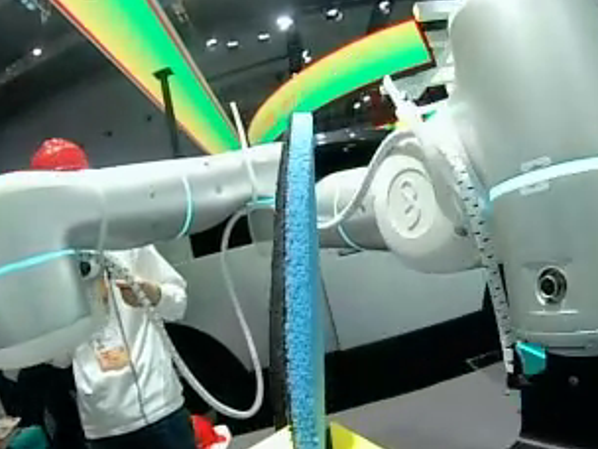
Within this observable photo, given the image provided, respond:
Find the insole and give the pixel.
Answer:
[305,416]

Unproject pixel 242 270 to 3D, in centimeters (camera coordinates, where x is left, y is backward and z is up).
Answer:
(35.8, -263.6, -29.0)

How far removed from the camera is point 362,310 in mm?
2623

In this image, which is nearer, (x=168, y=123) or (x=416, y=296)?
(x=416, y=296)

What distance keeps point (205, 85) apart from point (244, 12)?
1576 mm

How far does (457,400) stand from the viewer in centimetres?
79.2

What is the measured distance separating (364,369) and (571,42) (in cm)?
269.1

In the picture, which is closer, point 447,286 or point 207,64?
point 447,286

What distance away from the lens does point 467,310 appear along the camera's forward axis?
8.592 feet

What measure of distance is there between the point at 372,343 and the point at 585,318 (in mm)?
2603

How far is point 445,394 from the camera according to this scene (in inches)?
33.37

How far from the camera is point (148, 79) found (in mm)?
6620

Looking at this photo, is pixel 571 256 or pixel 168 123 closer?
pixel 571 256

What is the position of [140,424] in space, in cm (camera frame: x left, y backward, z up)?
(50.5, -113.0, -60.9)

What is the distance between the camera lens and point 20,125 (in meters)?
6.284

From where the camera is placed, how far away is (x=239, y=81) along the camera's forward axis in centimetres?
732.0

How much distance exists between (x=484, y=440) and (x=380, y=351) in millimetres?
2078

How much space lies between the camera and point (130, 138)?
21.712ft
